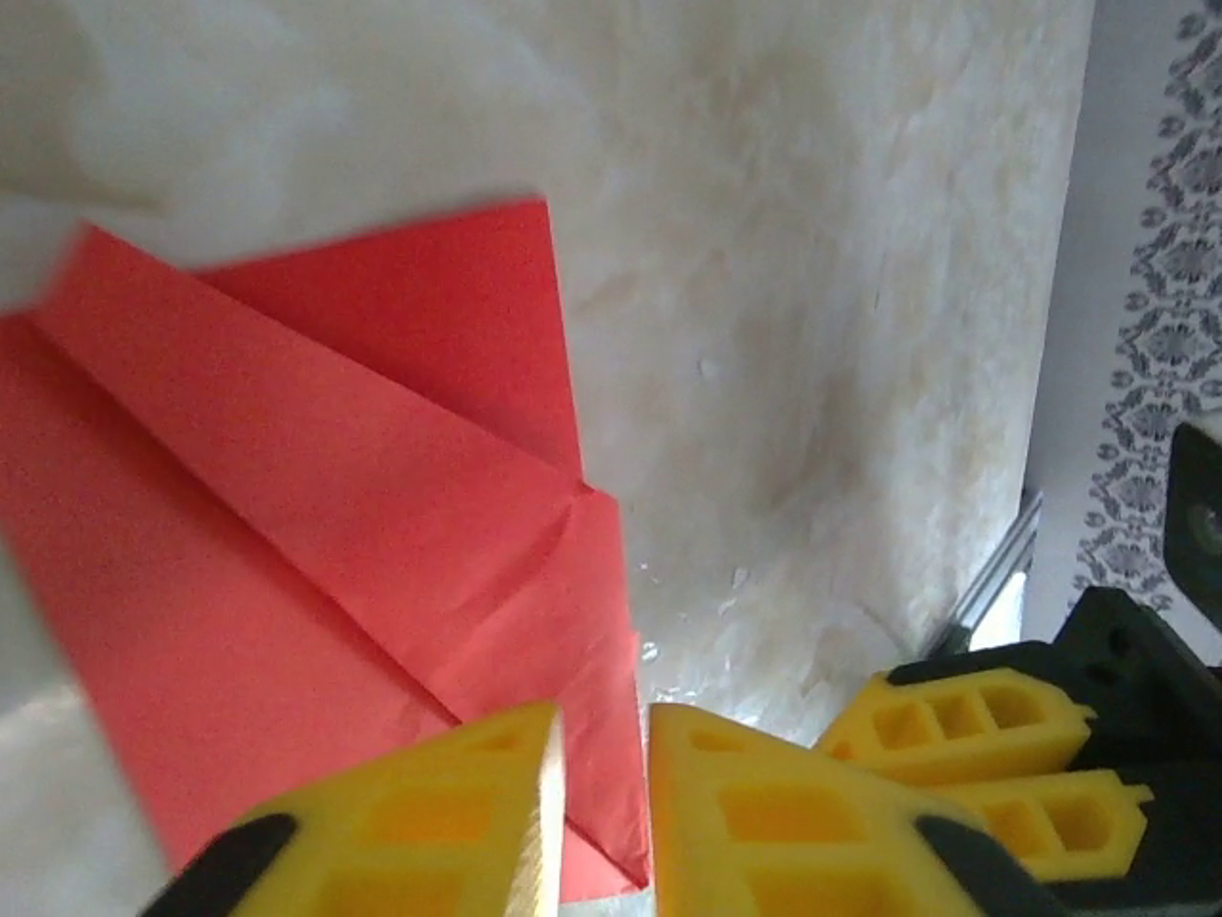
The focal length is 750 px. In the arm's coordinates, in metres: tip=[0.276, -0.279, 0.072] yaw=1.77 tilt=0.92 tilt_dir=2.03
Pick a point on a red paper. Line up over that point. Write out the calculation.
Red paper: at (294, 568)
Where the gripper would land: (351, 617)
Offset right in the image ≈ -0.008 m
Offset up in the image ≈ 0.012 m
Image right, in the arm's axes = (cos(yaw), sin(yaw)) = (cos(1.77), sin(1.77)) = (-0.198, 0.980)
Image up, in the arm's axes = (-sin(yaw), cos(yaw)) = (-0.980, -0.198)
Move = offset right × image right + offset up × image up = -0.008 × (-0.198, 0.980) + 0.012 × (-0.980, -0.198) = (-0.010, -0.010) m
Goal = tip + move = (0.276, -0.279) + (-0.010, -0.010) = (0.266, -0.289) m
Length of the move = √((-0.010)² + (-0.010)²) = 0.014 m
Lined up before the move (within 0.02 m)? 0.014 < 0.02, so yes
